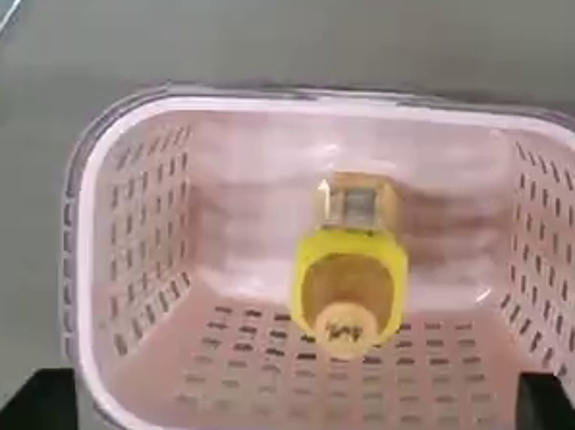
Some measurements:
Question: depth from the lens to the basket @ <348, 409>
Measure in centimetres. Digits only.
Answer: 46

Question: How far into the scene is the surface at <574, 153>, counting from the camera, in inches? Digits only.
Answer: 15

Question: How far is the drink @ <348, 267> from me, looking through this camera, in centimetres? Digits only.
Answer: 38

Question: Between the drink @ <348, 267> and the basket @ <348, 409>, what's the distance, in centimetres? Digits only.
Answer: 12

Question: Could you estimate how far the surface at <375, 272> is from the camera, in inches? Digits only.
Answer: 15

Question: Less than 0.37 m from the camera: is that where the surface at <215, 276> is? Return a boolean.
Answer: False

